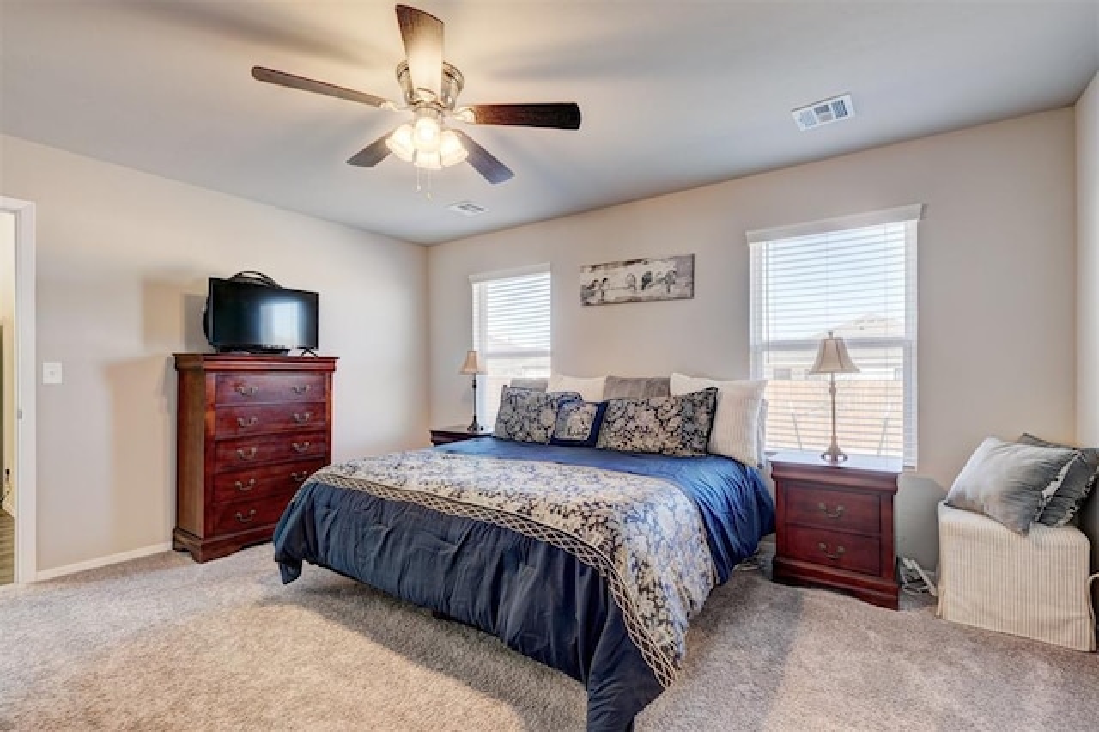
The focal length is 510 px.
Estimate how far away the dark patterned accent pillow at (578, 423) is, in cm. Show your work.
Edge pixels: (550, 443), (607, 402)
Physical size ≈ 45.6 cm
Size in pixels = sqrt((607 - 550)^2 + (443 - 402)^2) = 70 px
Depth = focal length * physical size / size in pixels = 510 * 45.6 / 70 = 332.2 cm
